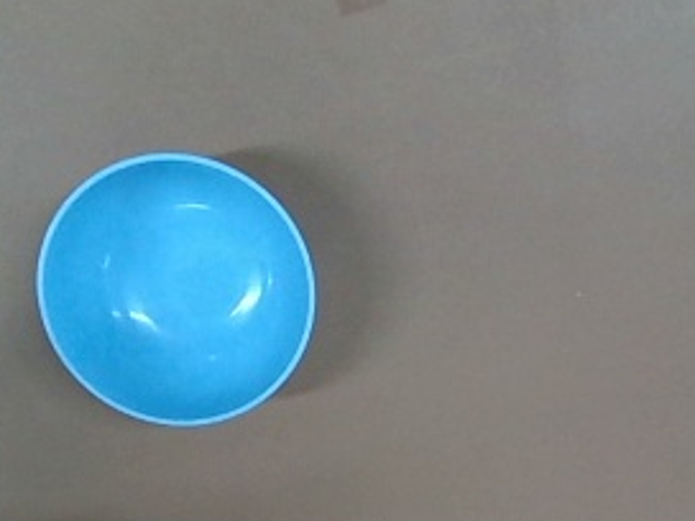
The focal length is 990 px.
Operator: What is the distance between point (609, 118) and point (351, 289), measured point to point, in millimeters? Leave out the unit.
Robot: 164
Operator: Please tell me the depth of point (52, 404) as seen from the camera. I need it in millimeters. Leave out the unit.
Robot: 556
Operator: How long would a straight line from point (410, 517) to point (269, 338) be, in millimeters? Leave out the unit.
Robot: 138
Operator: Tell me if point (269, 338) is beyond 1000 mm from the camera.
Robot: no
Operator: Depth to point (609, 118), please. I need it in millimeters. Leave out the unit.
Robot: 527
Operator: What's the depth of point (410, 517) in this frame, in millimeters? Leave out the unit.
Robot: 560
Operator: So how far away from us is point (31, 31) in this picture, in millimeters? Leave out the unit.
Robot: 528
